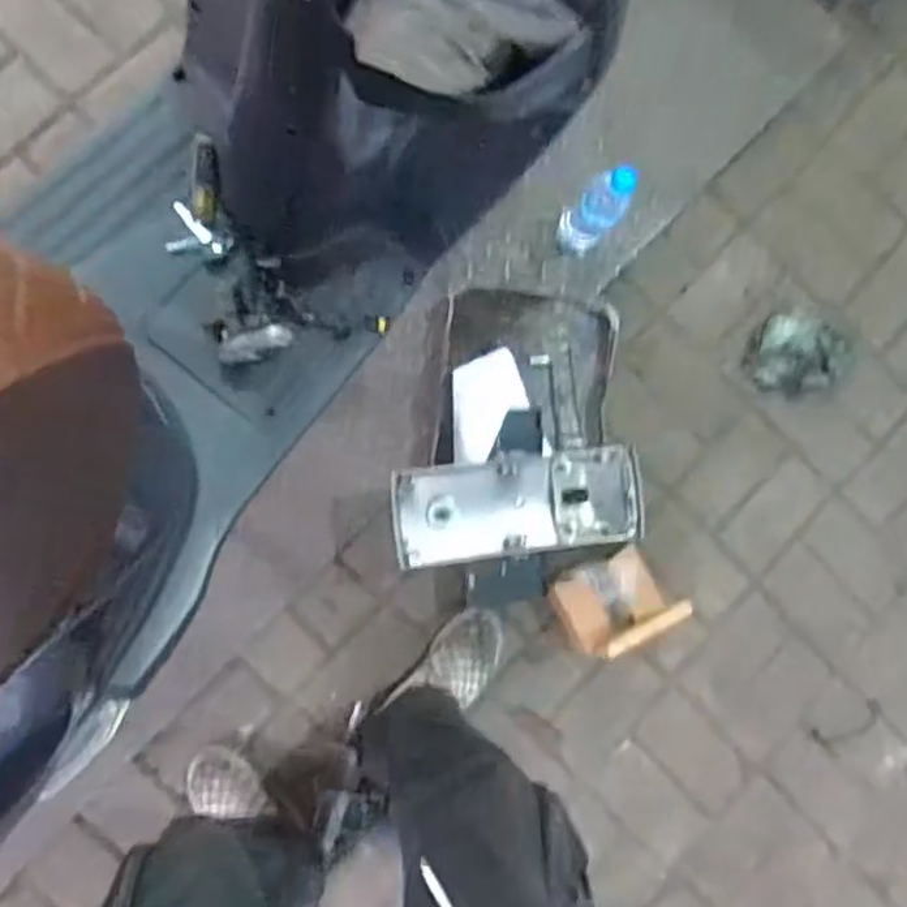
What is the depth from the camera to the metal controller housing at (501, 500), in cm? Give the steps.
Opposite edges: (392, 521), (639, 488)
Actual size across the line of sight ≈ 36.1 cm
Size in pixels = √((639 - 392)² + (521 - 488)²) = 249 px
Focal length ≈ 820 px
Distance from the camera = focal length × actual size / size in pixels = 820 × 36.1 / 249 = 118.9 cm
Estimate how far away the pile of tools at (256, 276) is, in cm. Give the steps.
Opposite edges: (193, 140), (384, 335)
Actual size across the line of sight ≈ 31.1 cm
Size in pixels = √((384 - 193)² + (335 - 140)²) = 273 px
Distance from the camera = focal length × actual size / size in pixels = 820 × 31.1 / 273 = 93.4 cm
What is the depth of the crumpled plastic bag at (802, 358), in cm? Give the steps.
Opposite edges: (743, 353), (850, 353)
Actual size across the line of sight ≈ 17.8 cm
Size in pixels = 850 - 743 = 107 px
Distance from the camera = focal length × actual size / size in pixels = 820 × 17.8 / 107 = 136.4 cm
